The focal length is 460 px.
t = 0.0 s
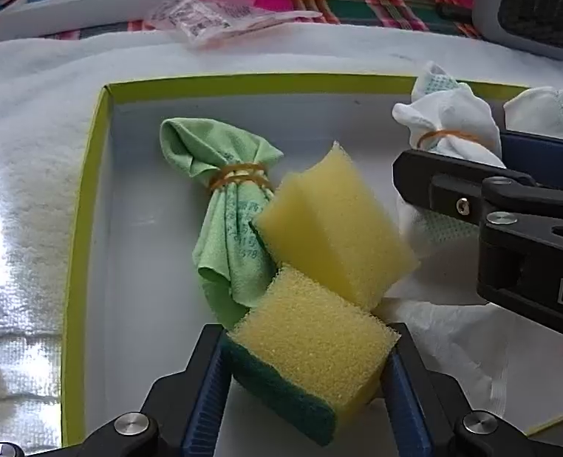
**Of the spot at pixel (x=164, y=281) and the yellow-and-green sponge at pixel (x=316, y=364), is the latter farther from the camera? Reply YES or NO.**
NO

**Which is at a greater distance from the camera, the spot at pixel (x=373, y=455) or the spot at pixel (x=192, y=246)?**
the spot at pixel (x=192, y=246)

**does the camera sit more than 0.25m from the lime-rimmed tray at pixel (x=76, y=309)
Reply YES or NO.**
NO

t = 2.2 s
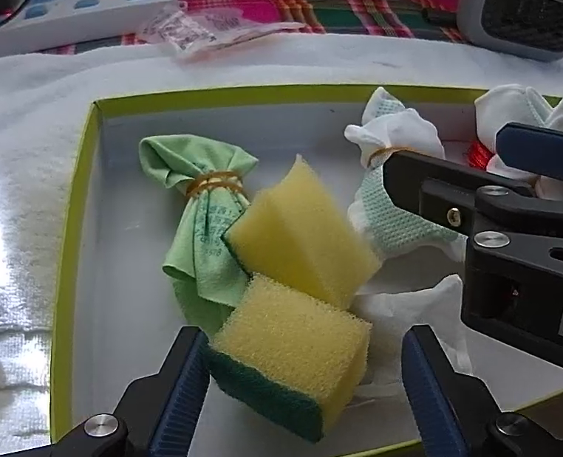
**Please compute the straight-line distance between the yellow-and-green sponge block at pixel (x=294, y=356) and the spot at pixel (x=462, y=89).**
about 0.166m

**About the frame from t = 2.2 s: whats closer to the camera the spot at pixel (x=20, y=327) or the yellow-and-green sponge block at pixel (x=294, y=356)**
the yellow-and-green sponge block at pixel (x=294, y=356)

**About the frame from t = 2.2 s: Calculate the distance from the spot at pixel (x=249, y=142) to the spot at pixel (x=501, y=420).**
about 0.158m

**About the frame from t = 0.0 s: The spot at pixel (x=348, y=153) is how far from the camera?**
about 0.195m

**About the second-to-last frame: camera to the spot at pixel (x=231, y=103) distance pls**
about 0.178m

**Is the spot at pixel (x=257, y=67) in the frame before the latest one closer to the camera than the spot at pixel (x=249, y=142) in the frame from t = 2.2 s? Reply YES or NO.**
NO

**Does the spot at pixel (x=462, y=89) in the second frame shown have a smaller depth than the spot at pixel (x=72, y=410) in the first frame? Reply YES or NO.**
NO

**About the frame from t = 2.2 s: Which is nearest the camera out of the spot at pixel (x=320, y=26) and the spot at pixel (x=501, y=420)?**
the spot at pixel (x=501, y=420)

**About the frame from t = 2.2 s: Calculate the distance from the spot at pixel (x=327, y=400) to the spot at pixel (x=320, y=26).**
about 0.304m

